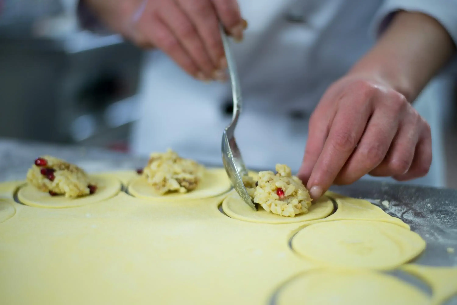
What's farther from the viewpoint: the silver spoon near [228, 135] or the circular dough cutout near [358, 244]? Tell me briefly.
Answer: The silver spoon.
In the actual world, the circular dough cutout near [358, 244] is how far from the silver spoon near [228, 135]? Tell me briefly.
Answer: My estimate is 13.9 centimeters.
